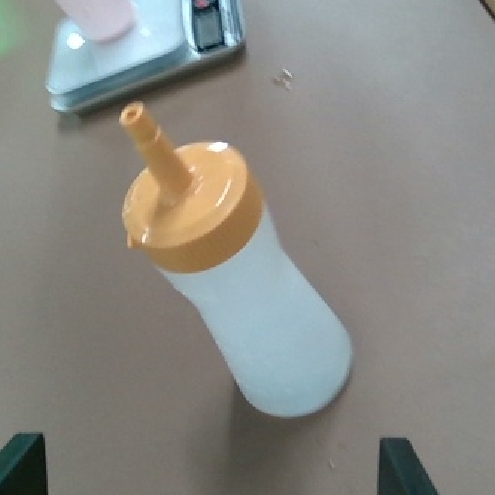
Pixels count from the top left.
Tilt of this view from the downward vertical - 41°
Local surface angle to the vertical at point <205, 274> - 2°
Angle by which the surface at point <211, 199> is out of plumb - 80°
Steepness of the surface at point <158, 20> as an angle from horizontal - 4°
